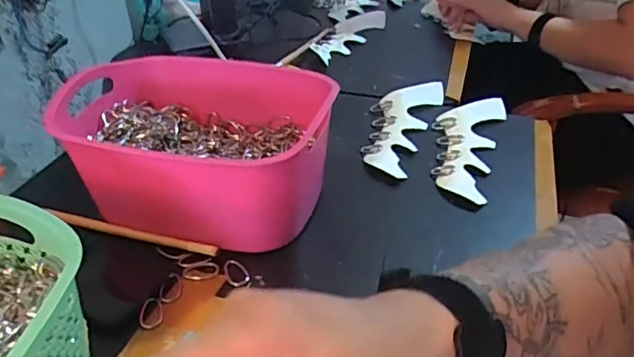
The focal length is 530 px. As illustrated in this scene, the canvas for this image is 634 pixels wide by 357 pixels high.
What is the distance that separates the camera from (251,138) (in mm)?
634

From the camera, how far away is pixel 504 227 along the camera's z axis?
0.580 metres

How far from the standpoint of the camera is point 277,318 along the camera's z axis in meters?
0.197

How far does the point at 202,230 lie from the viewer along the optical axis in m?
0.510

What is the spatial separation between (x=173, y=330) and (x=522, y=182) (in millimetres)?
417

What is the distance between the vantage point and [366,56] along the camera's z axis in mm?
1004

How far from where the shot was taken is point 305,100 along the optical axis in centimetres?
59.6

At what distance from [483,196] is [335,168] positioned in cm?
17.3

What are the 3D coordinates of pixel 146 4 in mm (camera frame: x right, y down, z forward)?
(-331, -340, 1034)

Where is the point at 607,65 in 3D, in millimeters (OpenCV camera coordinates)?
(529, -207, 968)

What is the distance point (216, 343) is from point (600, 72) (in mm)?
995

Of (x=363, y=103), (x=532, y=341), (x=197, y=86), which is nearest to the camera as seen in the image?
(x=532, y=341)

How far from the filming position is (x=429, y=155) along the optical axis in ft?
2.209

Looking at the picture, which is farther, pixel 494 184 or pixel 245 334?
pixel 494 184

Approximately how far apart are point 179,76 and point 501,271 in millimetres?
472

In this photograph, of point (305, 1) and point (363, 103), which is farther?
point (305, 1)

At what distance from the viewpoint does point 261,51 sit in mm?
1048

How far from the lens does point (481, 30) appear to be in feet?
3.501

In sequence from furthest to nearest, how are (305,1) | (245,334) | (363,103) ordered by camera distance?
(305,1) > (363,103) > (245,334)

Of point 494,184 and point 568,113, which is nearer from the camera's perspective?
point 494,184

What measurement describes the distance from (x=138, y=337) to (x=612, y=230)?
1.221 ft

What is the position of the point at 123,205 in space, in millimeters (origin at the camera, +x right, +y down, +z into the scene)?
(-192, 27, 528)

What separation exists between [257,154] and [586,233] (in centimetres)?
36.1
